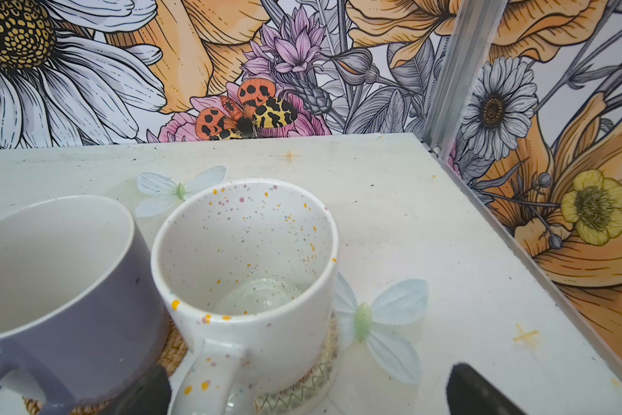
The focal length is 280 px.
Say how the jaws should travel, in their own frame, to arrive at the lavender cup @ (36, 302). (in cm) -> left 17.4, down 3.8, forward 7.3
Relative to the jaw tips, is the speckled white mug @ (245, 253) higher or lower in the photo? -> Higher
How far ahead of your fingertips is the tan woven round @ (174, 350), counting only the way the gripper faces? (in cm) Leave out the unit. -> 7.5
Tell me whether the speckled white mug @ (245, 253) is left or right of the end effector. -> left
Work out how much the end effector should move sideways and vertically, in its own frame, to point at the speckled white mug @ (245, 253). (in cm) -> left 4.7, down 2.5
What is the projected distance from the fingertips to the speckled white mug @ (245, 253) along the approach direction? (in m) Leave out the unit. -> 0.106
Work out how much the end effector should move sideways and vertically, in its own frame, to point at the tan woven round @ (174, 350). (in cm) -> left 9.5, down 7.9
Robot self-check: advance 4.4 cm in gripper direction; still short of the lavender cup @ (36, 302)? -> Yes
